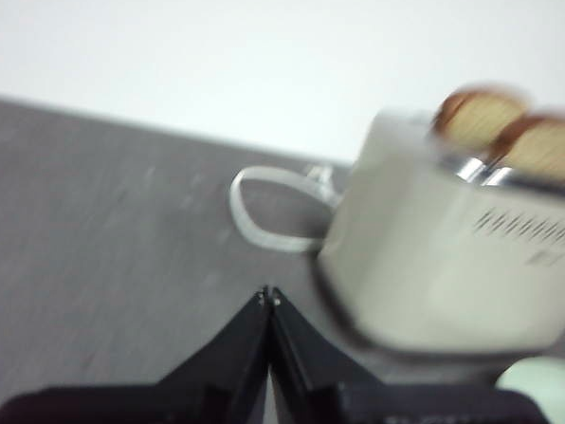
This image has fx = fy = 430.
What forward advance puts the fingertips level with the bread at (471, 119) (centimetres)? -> 29.2 centimetres.
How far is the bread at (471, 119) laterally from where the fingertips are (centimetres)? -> Right: 18.8 centimetres.
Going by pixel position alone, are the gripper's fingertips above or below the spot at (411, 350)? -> Above.
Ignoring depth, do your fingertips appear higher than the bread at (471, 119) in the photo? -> No.
